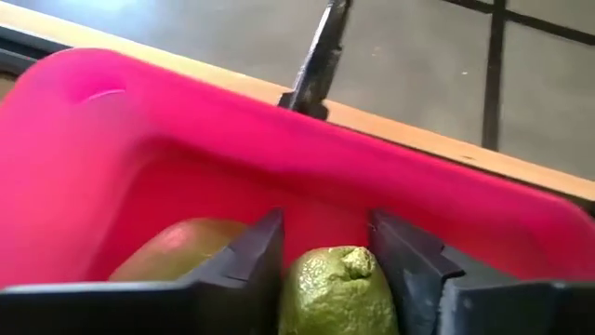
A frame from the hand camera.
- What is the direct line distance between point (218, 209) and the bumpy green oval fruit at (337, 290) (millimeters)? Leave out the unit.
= 84
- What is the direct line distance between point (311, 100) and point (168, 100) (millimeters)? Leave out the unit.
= 56
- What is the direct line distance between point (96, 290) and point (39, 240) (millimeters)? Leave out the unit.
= 99
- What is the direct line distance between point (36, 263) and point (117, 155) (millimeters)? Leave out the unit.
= 47
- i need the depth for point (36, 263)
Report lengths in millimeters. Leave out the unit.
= 106
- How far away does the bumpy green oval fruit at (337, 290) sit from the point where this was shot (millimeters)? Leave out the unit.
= 75
